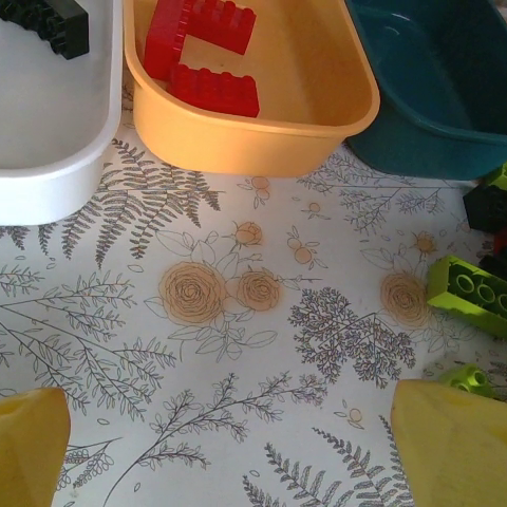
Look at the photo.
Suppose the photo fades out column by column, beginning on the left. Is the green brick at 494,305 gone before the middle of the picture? no
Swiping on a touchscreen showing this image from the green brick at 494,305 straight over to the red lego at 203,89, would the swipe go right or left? left
